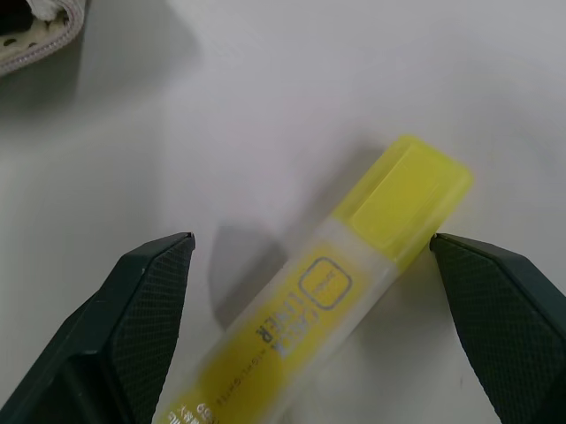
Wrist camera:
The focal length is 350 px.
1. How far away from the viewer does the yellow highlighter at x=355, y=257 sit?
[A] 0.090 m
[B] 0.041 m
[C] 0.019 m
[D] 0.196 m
A
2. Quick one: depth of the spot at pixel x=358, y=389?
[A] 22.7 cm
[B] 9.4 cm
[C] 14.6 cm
B
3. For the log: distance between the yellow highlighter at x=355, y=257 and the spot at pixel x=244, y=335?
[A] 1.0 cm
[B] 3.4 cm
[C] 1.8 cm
B
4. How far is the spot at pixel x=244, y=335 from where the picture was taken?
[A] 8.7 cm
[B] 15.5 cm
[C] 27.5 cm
A
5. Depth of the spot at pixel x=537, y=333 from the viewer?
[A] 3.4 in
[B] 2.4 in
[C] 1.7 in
B
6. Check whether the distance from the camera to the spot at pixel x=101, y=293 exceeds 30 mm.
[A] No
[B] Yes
B
